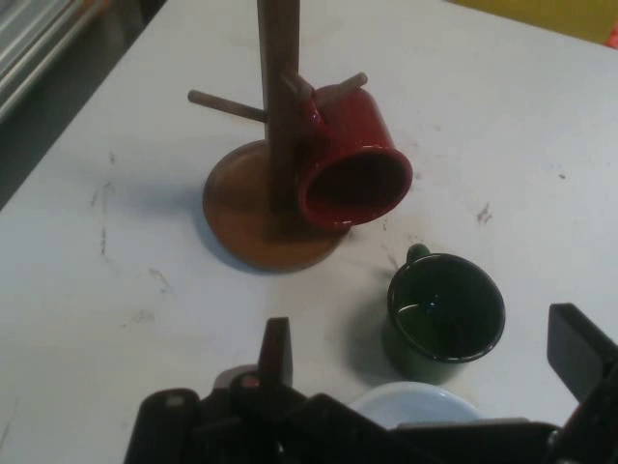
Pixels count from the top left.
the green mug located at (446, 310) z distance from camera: 48.7 centimetres.
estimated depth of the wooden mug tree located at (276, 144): 46.8 centimetres.
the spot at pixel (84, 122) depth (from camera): 61.0 centimetres.
